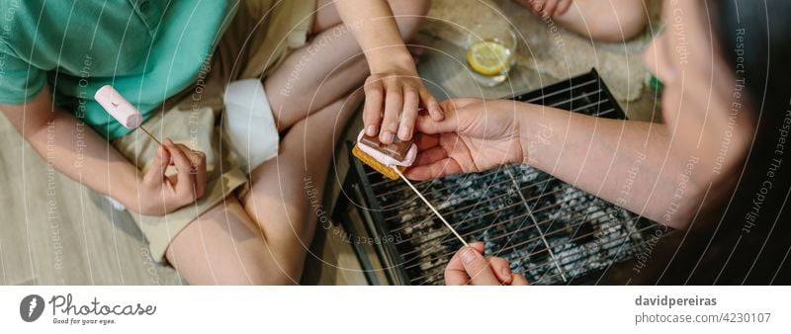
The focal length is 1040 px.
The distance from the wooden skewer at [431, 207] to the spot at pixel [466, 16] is thirty-eight centimetres.
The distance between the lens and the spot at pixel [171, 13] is one hundred thirty centimetres.
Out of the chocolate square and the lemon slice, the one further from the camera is the lemon slice.
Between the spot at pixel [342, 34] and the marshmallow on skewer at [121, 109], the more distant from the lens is the spot at pixel [342, 34].
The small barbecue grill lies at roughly one hundred thirty-nine centimetres from the camera.
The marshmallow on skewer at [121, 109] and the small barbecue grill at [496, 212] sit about fifty-one centimetres from each other.
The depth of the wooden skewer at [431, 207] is one hundred twenty-seven centimetres.
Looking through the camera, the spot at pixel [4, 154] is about one hundred forty-five centimetres away.
